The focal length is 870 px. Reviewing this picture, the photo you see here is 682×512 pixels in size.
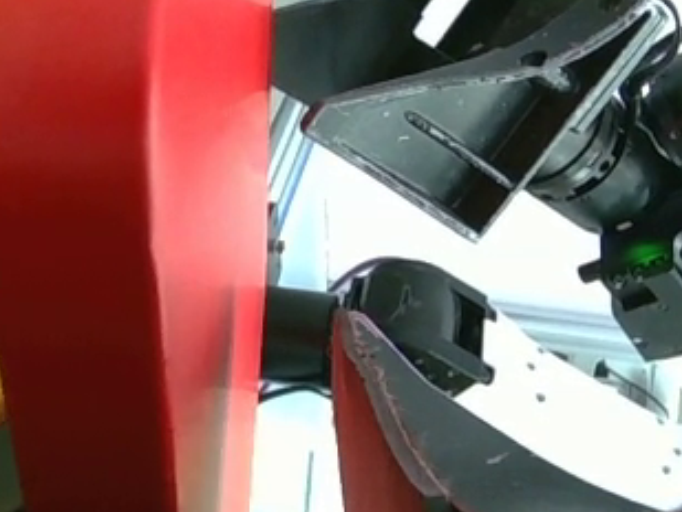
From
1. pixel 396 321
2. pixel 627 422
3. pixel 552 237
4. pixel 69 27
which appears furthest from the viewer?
pixel 552 237

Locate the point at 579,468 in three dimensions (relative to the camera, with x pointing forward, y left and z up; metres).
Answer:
(0.526, -0.137, -0.124)

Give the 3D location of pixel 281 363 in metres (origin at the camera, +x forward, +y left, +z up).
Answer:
(0.537, 0.038, -0.066)

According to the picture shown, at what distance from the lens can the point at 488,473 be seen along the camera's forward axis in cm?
8.1

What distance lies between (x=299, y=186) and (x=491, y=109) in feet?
1.463

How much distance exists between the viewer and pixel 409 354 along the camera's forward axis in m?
0.503

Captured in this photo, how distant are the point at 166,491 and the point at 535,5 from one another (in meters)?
0.310

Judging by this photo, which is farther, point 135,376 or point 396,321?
point 396,321

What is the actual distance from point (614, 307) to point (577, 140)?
0.100m

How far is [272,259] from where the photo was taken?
2.147ft

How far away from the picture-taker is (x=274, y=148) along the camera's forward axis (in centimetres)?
62.1

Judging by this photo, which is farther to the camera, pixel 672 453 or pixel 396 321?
pixel 672 453

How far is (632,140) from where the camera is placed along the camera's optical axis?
1.259 ft

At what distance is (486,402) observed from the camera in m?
0.510

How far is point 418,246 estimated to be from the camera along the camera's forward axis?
89.7 centimetres

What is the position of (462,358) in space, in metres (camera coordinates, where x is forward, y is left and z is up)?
(0.509, -0.068, -0.059)

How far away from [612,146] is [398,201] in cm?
48.8

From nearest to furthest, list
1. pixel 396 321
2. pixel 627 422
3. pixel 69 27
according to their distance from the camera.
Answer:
pixel 69 27 < pixel 396 321 < pixel 627 422

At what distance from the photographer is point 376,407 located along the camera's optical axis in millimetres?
100

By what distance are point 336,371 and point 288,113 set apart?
55.5 cm

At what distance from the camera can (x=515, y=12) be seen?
34.6 centimetres

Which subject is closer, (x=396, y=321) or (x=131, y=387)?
(x=131, y=387)
